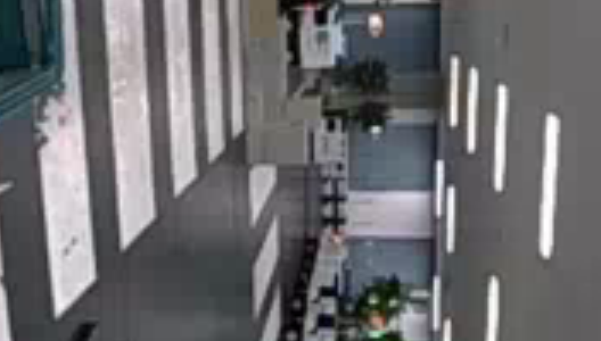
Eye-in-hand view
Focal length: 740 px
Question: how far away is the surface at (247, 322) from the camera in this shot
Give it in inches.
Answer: ~256.1 inches

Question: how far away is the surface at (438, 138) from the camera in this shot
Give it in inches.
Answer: ~411.5 inches

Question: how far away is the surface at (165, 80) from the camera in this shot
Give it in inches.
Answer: ~156.7 inches

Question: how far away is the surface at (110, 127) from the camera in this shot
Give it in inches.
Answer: ~123.5 inches

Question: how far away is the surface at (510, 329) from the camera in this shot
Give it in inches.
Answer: ~307.7 inches

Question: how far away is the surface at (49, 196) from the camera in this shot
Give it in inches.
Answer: ~99.3 inches

